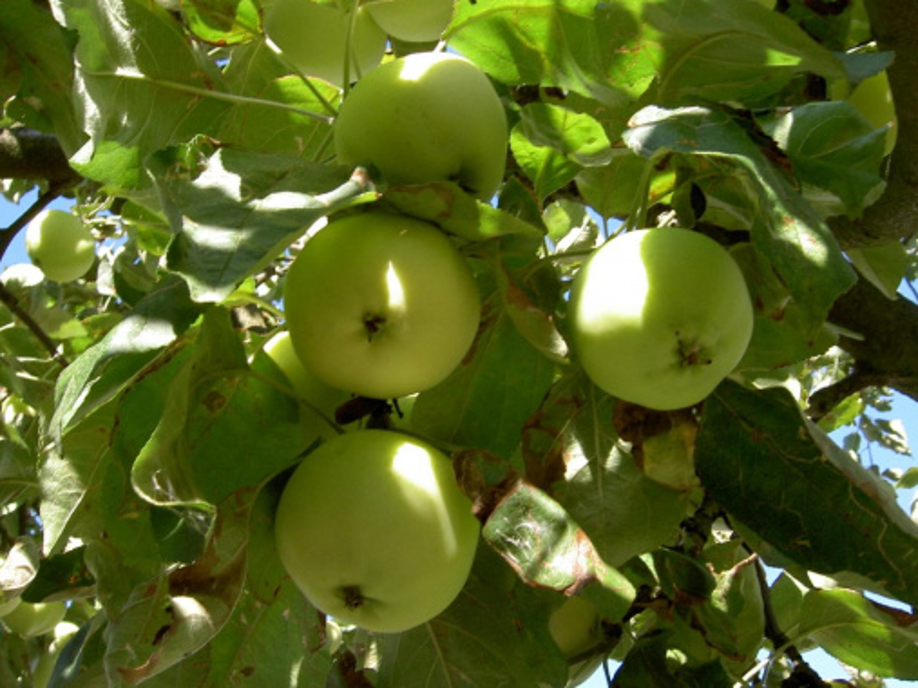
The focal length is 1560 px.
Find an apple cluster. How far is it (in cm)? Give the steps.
Pixel: (386, 352)
Opposite edges: (359, 623), (419, 53)
Apparent size = sqrt((419 - 359)^2 + (623 - 53)^2) = 573 px
Actual size: about 19.3 cm
Depth = focal length * actual size / apparent size = 1560 * 19.3 / 573 = 52.5 cm
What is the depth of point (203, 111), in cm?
61.2
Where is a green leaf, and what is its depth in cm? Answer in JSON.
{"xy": [810, 496], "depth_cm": 56.8}
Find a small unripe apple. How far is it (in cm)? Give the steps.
Pixel: (377, 531)
Opposite edges: (310, 455), (444, 609)
Apparent size = sqrt((444 - 310)^2 + (609 - 455)^2) = 204 px
Actual size: about 6.8 cm
Depth = focal length * actual size / apparent size = 1560 * 6.8 / 204 = 52.0 cm
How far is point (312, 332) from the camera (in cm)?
52.3
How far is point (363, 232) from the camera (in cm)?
52.1
